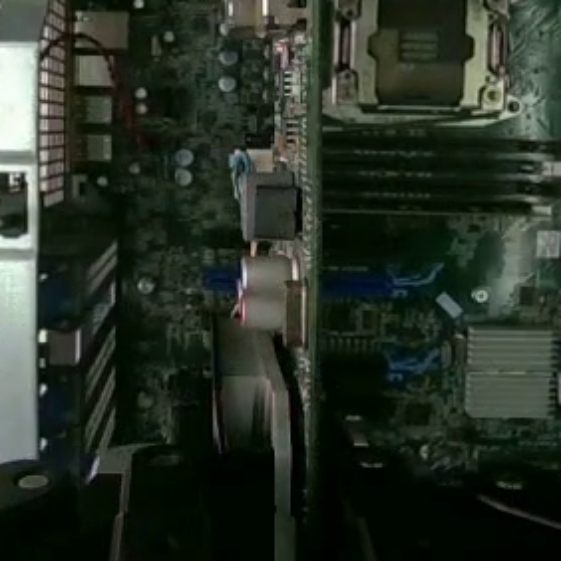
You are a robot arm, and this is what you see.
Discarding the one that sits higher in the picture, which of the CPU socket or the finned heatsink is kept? the finned heatsink
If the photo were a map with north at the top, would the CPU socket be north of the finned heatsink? yes
